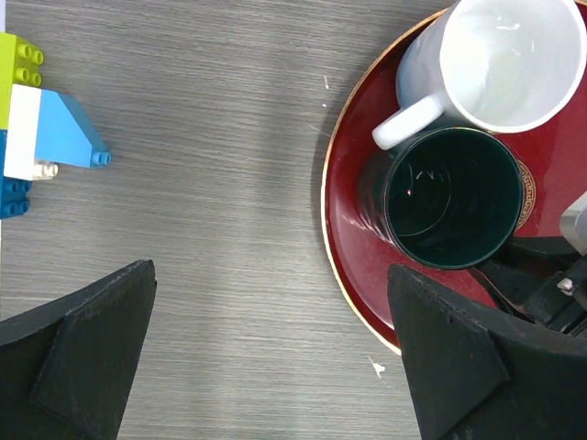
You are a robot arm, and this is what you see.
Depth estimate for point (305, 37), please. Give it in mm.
306
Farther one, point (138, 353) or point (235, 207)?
point (235, 207)
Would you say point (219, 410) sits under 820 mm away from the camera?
yes
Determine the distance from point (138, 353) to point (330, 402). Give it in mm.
263
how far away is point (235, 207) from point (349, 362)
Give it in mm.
167
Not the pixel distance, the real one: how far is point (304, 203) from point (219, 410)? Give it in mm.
194
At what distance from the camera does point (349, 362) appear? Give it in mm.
346
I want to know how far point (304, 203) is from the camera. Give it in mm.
324
